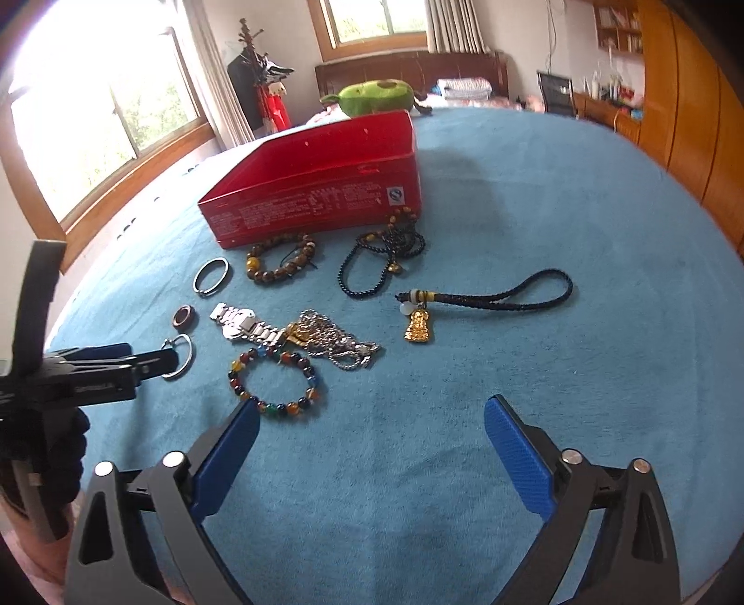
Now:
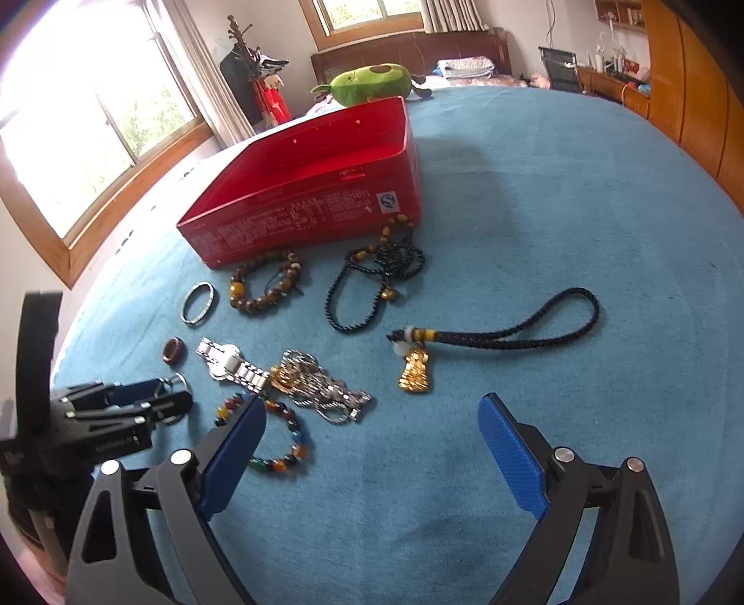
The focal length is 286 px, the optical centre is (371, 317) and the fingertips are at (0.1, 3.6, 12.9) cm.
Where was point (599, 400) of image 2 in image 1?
[575, 355]
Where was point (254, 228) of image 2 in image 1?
[274, 210]
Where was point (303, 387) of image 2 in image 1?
[318, 339]
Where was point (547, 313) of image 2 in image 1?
[528, 286]
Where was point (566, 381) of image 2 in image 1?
[545, 338]
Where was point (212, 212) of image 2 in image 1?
[236, 192]
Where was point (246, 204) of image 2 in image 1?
[267, 189]
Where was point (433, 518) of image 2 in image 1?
[438, 450]
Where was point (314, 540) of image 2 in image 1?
[324, 480]
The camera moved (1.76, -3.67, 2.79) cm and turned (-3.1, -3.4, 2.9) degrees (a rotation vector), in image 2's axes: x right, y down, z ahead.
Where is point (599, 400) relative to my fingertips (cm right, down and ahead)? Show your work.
Match in image 1: (575, 355)
Lens distortion: too large to triangulate
Depth by eye ≈ 11.7 cm
Right of the camera ≈ 12.7 cm
Down from the camera ≈ 4.7 cm
Offset = (right, down, depth) - fingertips = (12.7, 4.7, 11.7) - (0.1, 3.6, 12.9) = (12.6, 1.1, -1.2) cm
Would closing now pinch that exact spot? no
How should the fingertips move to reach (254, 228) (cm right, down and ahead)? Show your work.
Match in image 1: (274, 210)
Lens distortion: small
With the camera's turn undone = (274, 210) rotated by (3.1, 3.4, -2.9) degrees = (285, 199)
Disparity in x = 285 - 254 = 31 px
Pixels from centre = 285 - 371 = -86 px
Depth = (focal length * move right - pixels from centre * move ahead) / disparity = (286 * 1.76 - (-86) * 2.79) / 31 = (503.36 - (-239.94)) / 31 = 743.3 / 31 = 24.0 cm
Right of the camera ≈ -10.8 cm
Down from the camera ≈ -8.2 cm
Offset = (right, down, depth) - fingertips = (-10.8, -8.2, 24.0) - (0.1, 3.6, 12.9) = (-10.9, -11.8, 11.1) cm
Would closing now pinch that exact spot? no
